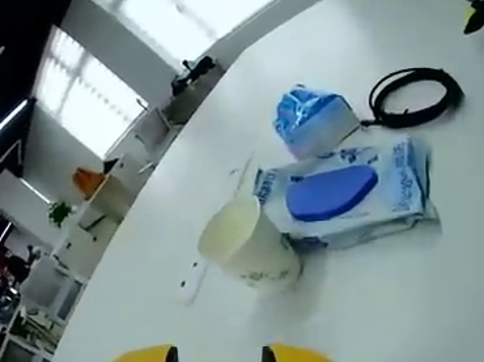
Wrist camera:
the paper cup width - 6 cm
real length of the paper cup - 9 cm
